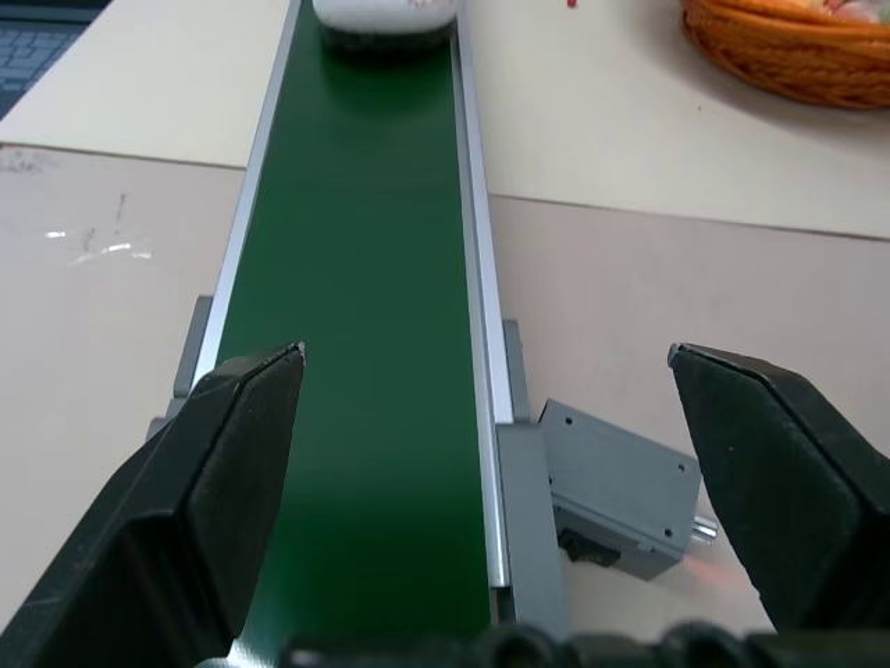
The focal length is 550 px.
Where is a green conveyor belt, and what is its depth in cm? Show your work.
Location: (351, 270)
Opposite edges: (224, 334), (468, 318)
Apparent size = √((468 - 224)² + (334 - 318)²) = 245 px
True size ≈ 7.5 cm
Distance = focal length · true size / apparent size = 550 · 7.5 / 245 = 16.8 cm
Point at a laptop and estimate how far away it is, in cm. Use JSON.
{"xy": [38, 28], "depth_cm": 52.9}
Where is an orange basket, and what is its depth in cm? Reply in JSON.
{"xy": [801, 54], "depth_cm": 32.6}
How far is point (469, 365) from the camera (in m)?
0.163
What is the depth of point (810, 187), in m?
0.323
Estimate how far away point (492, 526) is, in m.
0.136
